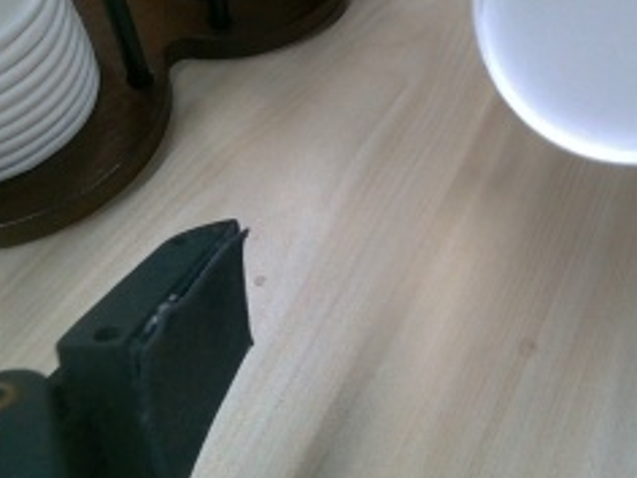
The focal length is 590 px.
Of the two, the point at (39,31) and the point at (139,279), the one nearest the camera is the point at (139,279).
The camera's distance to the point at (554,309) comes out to 0.182 meters.
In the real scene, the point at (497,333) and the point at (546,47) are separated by 0.106 meters, point to point.
